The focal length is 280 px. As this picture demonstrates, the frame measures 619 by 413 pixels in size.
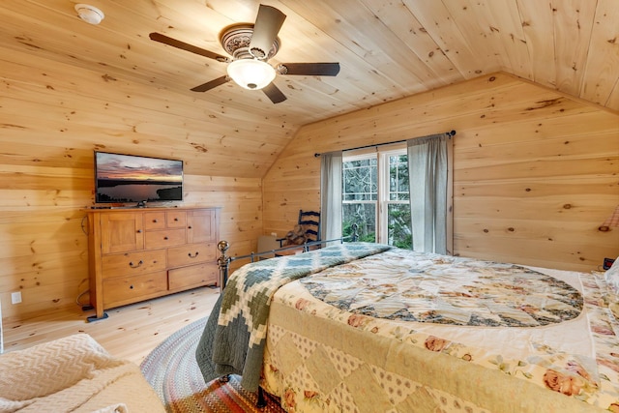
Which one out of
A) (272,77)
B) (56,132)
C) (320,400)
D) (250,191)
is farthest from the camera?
(250,191)

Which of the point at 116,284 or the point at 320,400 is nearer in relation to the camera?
the point at 320,400

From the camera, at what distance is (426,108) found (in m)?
3.32

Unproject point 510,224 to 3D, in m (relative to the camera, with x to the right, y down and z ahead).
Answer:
(2.04, 0.19, 2.81)

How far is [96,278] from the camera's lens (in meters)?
3.01

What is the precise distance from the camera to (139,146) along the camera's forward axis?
3.53 meters

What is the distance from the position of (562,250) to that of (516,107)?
4.65 feet

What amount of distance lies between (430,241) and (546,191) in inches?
45.9

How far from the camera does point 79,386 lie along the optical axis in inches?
39.9

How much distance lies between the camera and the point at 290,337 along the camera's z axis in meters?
1.45

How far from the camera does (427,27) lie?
1.96 meters

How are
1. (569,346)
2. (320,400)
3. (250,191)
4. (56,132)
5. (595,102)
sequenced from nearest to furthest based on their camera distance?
(569,346), (320,400), (595,102), (56,132), (250,191)

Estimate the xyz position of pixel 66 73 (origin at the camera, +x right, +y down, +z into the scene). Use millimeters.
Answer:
(-2221, -1219, 2529)

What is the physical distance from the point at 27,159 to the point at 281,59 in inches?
115

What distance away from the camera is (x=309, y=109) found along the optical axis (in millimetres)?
3881

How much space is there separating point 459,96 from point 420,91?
440 mm

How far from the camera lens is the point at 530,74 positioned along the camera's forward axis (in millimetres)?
2502

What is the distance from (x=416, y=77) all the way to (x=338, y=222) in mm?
2168

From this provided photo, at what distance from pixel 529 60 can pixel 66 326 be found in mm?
4947

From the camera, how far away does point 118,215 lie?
315cm

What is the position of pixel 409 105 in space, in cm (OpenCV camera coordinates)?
(125, -125, 346)

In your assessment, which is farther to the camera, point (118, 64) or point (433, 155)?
point (433, 155)

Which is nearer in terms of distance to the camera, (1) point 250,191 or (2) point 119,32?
(2) point 119,32
